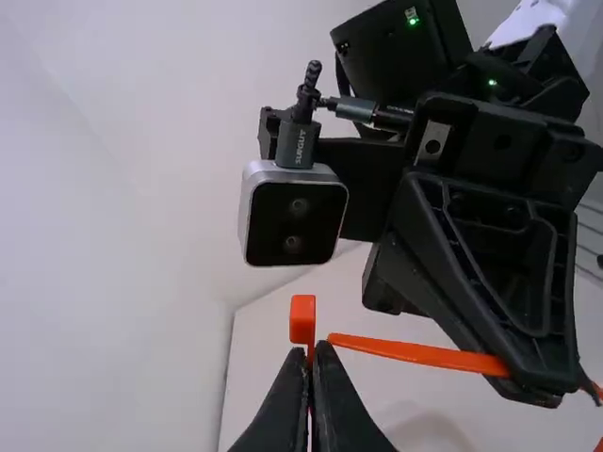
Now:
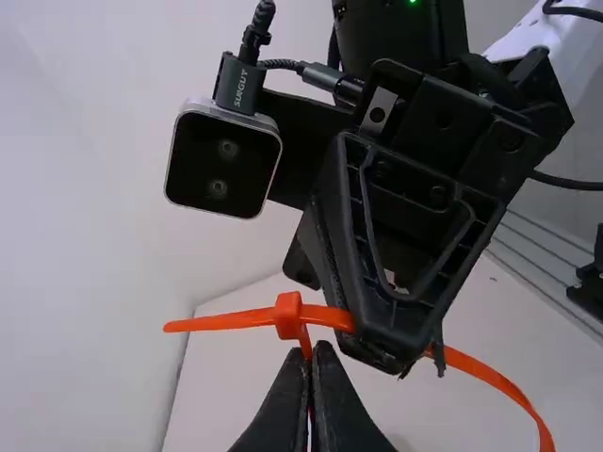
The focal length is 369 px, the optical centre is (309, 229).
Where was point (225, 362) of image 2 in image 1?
[268, 361]
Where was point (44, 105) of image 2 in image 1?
[79, 139]
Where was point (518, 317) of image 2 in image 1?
hidden
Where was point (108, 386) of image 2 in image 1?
[164, 391]
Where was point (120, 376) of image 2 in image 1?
[173, 381]
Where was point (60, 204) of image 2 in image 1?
[103, 228]
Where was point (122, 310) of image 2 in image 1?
[167, 321]
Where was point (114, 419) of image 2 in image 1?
[172, 421]
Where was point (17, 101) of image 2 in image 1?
[56, 139]
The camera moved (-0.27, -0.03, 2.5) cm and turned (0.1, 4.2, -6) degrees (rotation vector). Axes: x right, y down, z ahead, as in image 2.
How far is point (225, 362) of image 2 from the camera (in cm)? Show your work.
Match in image 1: (268, 361)
Lens distortion: small
Without the rotation = (268, 361) rotated by (-0.1, -4.2, 6) degrees = (226, 357)
Shift in y = 357 − 362 = -5 px, too small to triangulate
Depth ≈ 73.6 cm
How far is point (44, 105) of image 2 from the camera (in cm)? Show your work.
Match in image 1: (79, 139)
Lens distortion: small
Without the rotation = (79, 139) rotated by (-0.1, -4.2, 6) degrees = (51, 109)
Shift in x = 51 − 44 = 7 px, too small to triangulate
Depth ≈ 71.9 cm
